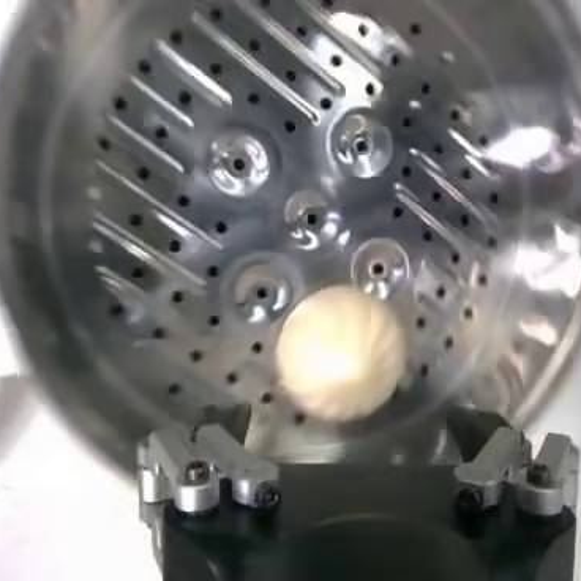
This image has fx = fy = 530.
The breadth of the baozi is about 7.7 cm.
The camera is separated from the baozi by 27.8 cm.
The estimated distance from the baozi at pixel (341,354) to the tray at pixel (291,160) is 11.4 cm.
